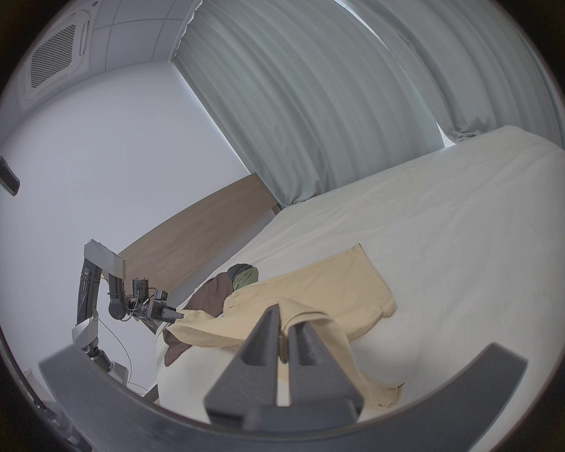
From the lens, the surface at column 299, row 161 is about 118.8 centimeters away.
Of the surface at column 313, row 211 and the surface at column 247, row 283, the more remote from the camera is the surface at column 313, row 211.
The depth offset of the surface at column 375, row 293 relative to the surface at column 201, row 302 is -28.1 centimeters.
